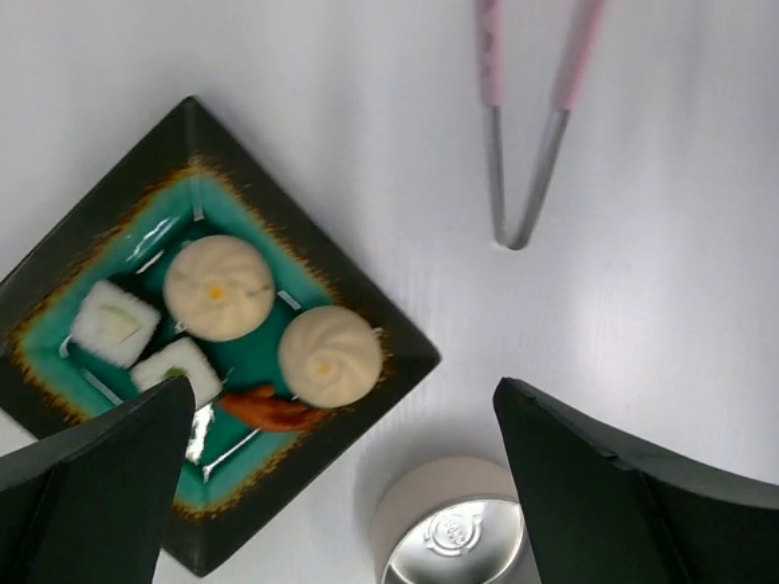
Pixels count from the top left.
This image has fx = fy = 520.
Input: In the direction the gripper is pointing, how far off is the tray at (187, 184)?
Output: 0.169 meters
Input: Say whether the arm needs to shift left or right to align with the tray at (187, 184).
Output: Left
